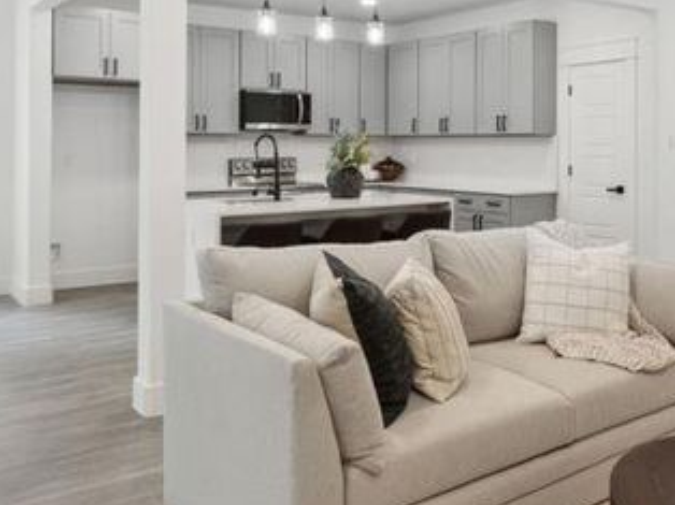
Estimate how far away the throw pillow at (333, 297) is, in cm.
241.3
